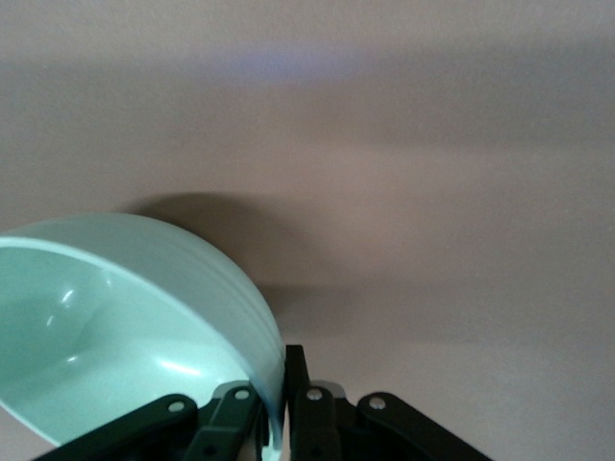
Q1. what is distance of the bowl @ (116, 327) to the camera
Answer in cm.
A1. 17.1

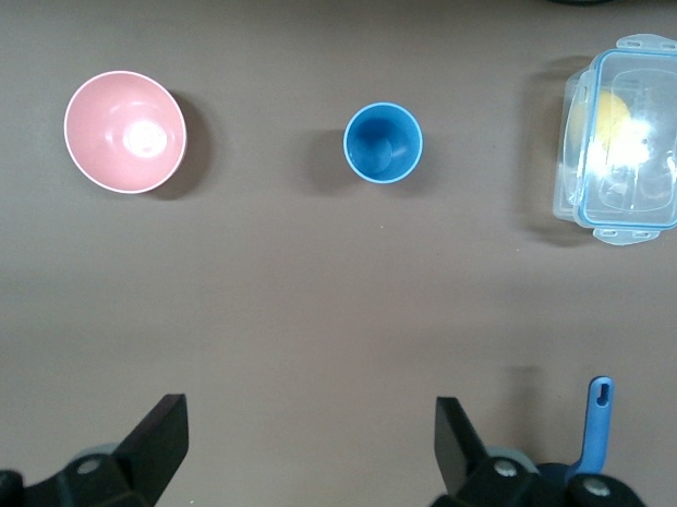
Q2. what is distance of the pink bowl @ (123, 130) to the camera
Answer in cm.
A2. 51.2

